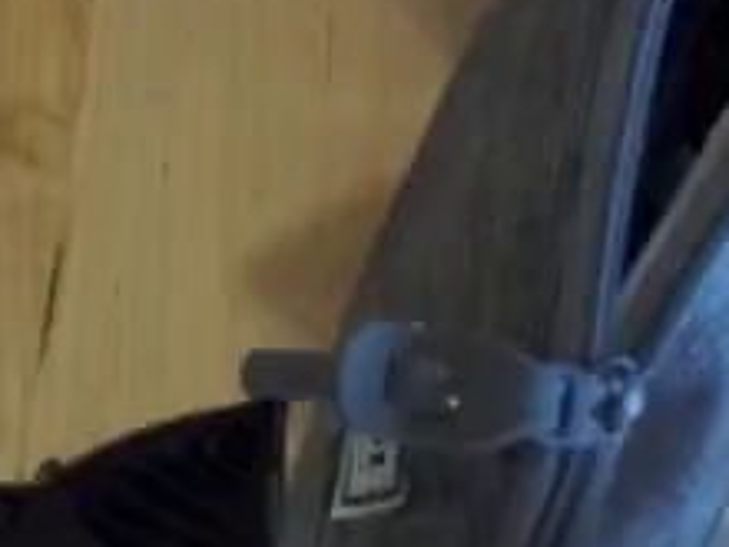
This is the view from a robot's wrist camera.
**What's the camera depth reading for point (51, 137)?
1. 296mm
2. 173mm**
1. 296mm

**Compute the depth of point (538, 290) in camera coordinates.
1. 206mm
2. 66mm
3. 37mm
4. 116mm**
1. 206mm

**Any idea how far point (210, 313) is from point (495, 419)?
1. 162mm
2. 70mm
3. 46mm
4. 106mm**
4. 106mm

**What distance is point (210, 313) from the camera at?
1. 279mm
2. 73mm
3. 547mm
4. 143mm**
1. 279mm

